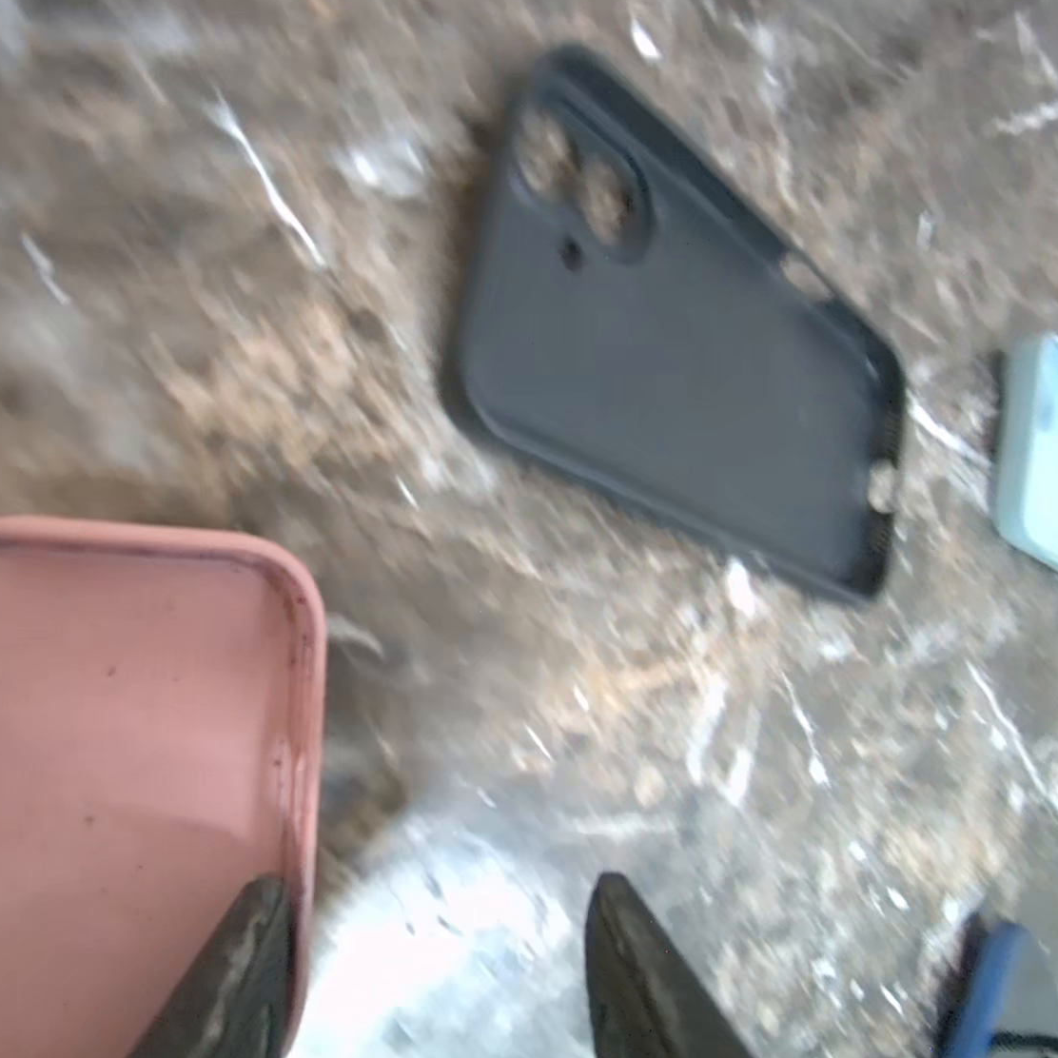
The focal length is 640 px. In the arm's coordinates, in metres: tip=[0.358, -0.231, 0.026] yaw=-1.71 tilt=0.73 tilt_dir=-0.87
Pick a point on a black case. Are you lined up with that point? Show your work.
Black case: at (656, 365)
Going straight down, the gripper lands at: (376, 873)
Error right in the picture ~ 0.065 m
Error up in the picture ~ 0.091 m
Picture right, in the arm's axes = (cos(yaw), sin(yaw)) = (cos(-1.71), sin(-1.71)) = (-0.139, -0.990)
Picture up, in the arm's axes = (-sin(yaw), cos(yaw)) = (0.990, -0.139)
Move = error right * picture right + error up * picture up = 0.065 * (-0.139, -0.990) + 0.091 * (0.990, -0.139) = (0.081, -0.077) m
Goal = tip + move = (0.358, -0.231) + (0.081, -0.077) = (0.439, -0.308) m
Distance to move = sqrt(0.081**2 + (-0.077)**2) = 0.112 m
Lined up (within 0.02 m)? 0.112 >= 0.02, so no
